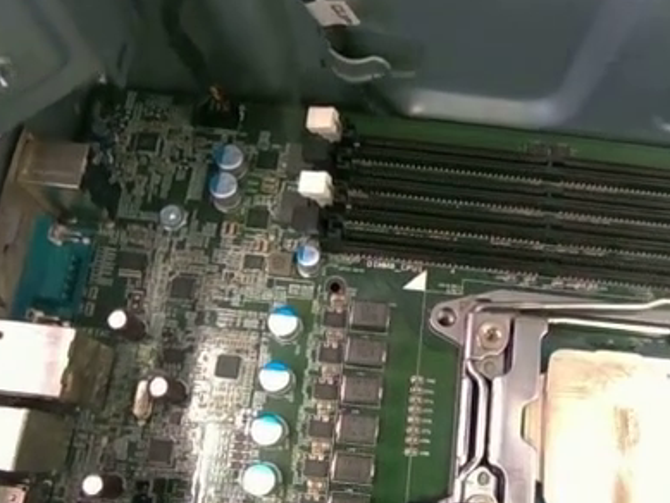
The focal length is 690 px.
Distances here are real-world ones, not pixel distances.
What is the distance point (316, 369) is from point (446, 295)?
4.2 centimetres

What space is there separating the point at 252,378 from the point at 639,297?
11.3 cm

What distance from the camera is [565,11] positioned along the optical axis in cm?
16.4

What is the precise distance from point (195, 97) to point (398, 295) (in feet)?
0.287

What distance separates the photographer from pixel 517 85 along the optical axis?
0.198m

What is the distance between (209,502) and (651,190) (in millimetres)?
155

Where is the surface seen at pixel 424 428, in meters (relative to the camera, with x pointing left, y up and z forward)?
(-0.024, -0.048, 0.182)

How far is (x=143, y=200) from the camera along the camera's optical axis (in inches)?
8.15

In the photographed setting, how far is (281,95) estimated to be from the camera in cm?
21.3

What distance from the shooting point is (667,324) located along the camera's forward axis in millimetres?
185

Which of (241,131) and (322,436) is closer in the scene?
(322,436)

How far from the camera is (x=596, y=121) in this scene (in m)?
0.203

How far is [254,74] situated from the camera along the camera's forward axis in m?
0.203

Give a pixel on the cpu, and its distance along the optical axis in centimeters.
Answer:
[620, 441], 17.2 centimeters

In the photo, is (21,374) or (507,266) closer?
(21,374)

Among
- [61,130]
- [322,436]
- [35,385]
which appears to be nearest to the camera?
[35,385]

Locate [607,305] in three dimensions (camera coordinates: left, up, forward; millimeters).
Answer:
(-77, -15, 188)

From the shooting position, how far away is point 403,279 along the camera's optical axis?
19.6 centimetres
